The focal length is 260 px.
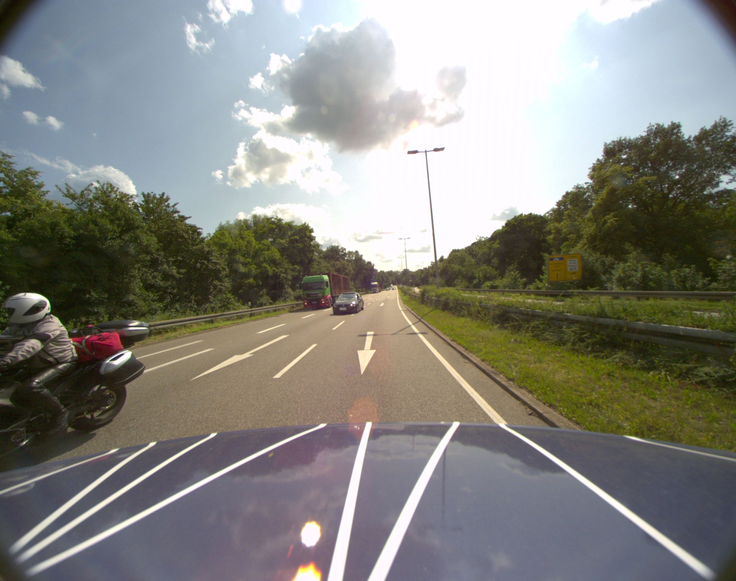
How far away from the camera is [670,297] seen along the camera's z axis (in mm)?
12824

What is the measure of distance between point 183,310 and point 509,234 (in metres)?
63.6

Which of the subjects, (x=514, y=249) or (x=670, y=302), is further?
(x=514, y=249)

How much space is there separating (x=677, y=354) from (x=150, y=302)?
64.9 feet

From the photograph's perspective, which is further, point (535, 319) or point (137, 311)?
point (137, 311)

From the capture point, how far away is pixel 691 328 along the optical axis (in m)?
3.70

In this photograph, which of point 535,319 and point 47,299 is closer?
point 535,319

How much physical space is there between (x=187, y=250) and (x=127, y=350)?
18302 mm

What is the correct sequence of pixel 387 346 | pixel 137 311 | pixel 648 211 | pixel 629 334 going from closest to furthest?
pixel 629 334
pixel 387 346
pixel 137 311
pixel 648 211

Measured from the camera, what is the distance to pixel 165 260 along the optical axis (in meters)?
16.0

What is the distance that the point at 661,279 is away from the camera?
16.3 m

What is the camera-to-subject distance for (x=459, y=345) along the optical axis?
6.74 m

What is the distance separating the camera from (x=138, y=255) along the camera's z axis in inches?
520

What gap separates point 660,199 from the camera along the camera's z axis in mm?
25520

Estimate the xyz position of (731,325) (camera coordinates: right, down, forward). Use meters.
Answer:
(4.50, 0.40, 3.21)

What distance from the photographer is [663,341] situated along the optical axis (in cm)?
357

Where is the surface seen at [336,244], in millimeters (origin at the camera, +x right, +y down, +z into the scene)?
(-9185, -13764, 72714)

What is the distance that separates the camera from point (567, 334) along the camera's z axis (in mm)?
5351

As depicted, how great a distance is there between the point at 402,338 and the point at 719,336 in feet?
21.6

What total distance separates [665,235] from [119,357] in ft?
121

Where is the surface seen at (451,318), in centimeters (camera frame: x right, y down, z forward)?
(370, 112, 1161)

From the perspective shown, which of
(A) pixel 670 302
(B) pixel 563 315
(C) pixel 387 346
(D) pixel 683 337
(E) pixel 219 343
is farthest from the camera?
(A) pixel 670 302

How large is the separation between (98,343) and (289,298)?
32.3 metres
